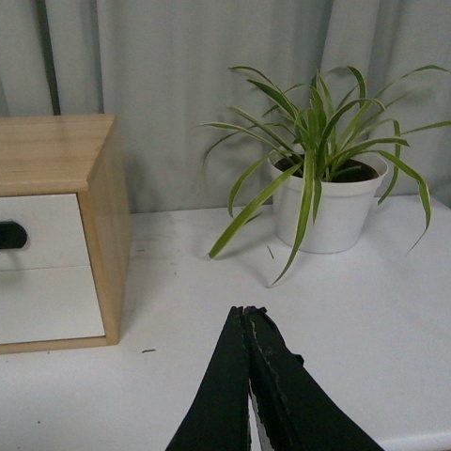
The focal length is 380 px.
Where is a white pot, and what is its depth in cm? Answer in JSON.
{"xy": [345, 202], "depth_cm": 53.9}
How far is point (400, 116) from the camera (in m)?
0.641
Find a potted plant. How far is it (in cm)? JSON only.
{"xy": [324, 160], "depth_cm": 57.2}
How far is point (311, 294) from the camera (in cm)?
51.3
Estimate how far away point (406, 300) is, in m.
0.497
